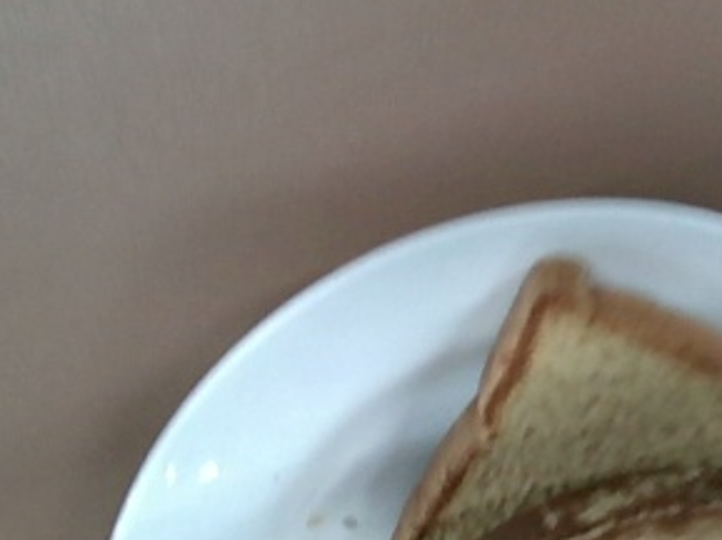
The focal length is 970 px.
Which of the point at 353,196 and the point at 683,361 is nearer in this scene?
the point at 683,361

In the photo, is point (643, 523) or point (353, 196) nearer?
point (643, 523)

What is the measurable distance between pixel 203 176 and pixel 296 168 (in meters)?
0.02

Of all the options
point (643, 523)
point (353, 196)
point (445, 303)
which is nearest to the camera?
point (643, 523)

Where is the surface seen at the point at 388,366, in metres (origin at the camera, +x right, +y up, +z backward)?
(0.007, -0.022, -0.227)

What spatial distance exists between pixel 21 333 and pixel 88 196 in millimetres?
38

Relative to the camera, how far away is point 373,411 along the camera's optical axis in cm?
23.3

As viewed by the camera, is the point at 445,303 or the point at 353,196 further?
the point at 353,196

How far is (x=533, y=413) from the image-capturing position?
0.21m

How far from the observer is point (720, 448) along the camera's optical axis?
8.40 inches

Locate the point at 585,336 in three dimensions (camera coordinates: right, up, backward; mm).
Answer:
(49, -14, -207)

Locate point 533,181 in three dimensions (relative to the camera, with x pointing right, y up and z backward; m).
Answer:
(0.043, 0.022, -0.239)

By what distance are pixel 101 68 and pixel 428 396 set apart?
107 mm

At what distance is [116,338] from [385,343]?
0.07 metres

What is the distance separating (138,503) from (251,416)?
0.101 ft

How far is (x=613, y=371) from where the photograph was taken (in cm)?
20.9

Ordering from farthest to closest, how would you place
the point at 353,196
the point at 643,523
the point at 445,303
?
the point at 353,196 → the point at 445,303 → the point at 643,523

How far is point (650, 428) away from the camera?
21.2cm

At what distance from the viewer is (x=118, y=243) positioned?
0.24 meters

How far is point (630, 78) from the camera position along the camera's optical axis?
0.768 feet

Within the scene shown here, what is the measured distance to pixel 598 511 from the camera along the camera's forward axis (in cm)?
20.4

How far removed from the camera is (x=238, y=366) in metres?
0.22

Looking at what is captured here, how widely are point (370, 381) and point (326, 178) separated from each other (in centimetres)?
5.0
